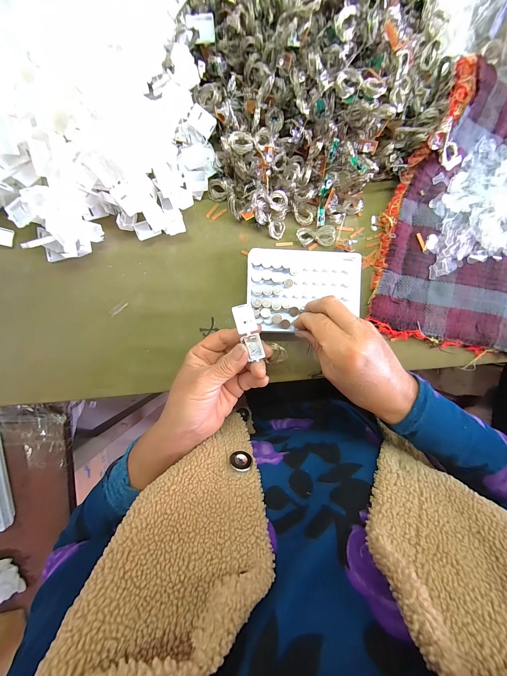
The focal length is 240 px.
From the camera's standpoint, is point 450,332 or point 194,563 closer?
point 194,563

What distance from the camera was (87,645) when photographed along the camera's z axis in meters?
0.139

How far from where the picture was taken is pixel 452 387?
1.112 m

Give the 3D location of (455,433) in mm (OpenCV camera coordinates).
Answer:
(199, 94, 236)

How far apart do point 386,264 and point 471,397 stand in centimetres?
69.1

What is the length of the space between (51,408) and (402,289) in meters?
0.485

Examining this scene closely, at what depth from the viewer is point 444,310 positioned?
0.292 m

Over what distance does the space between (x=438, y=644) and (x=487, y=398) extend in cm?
74.0

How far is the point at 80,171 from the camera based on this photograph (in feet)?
0.756

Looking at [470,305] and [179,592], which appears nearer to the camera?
[179,592]

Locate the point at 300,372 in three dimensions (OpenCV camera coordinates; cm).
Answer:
(5.9, 4.4, 30.2)

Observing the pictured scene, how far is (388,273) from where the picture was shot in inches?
11.29

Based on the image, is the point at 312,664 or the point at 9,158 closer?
the point at 312,664

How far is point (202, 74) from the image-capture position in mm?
262

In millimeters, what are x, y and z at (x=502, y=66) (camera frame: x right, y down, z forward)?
(288, -314, 277)

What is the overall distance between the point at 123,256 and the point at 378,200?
324mm

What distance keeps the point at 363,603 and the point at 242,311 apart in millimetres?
233

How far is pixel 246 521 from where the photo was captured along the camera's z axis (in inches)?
8.17

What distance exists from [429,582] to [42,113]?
1.560 feet

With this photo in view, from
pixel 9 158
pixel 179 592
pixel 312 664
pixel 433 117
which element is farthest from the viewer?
pixel 433 117

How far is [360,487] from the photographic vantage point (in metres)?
0.226

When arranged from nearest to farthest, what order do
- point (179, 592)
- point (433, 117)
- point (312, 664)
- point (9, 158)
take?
point (312, 664), point (179, 592), point (9, 158), point (433, 117)

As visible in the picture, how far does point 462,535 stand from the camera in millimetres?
190
